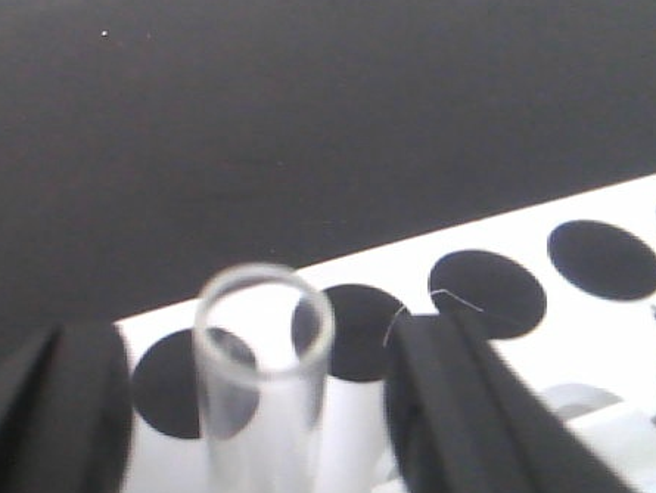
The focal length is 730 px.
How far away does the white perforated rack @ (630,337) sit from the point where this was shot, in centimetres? 14.7 centimetres.
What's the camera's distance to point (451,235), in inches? 6.4 inches.
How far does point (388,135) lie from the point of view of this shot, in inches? 12.9 inches.
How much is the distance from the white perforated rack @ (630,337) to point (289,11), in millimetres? 300 millimetres.
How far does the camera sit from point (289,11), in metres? 0.396 metres.
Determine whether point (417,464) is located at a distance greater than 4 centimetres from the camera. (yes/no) Yes.
